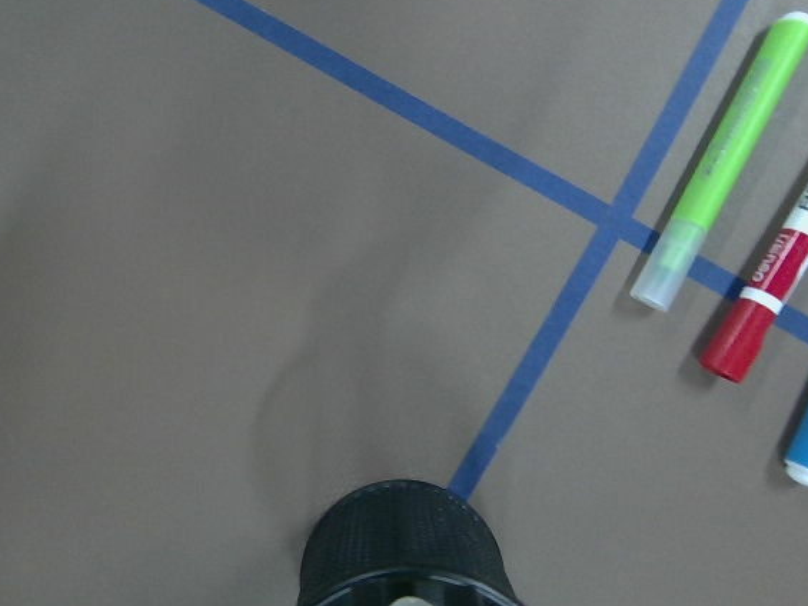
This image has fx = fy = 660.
- Would the blue marker pen at column 805, row 450 need to be nudged right or left to be horizontally centred in the image?
= left
- Is the green pen at column 787, row 42 narrow enough to fit between gripper fingers opened all the way to 40mm? Reply YES or NO.
= YES
- vertically in the picture, does the blue marker pen at column 805, row 450 go down or up to reach the red cap at column 730, row 356?
= up
- Given the location of the red cap at column 730, row 356, what camera-frame translation (left/right, up/down, forward/back) would bring the green pen at column 787, row 42 to it? (in mm) Count left and down and forward as positive.
= [+27, +125, -6]
